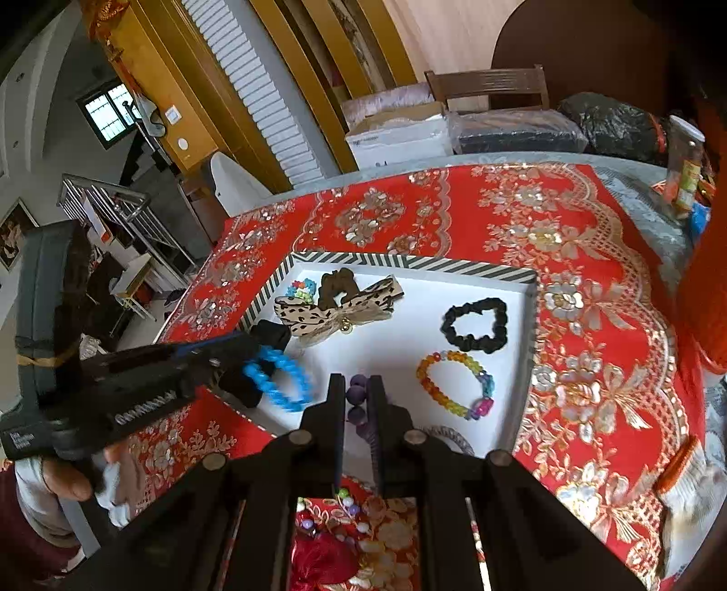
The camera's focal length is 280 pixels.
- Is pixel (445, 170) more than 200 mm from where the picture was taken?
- Yes
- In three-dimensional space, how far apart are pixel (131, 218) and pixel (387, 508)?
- 242.1 cm
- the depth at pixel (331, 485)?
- 6.7 cm
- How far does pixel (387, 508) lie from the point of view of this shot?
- 18.7 cm
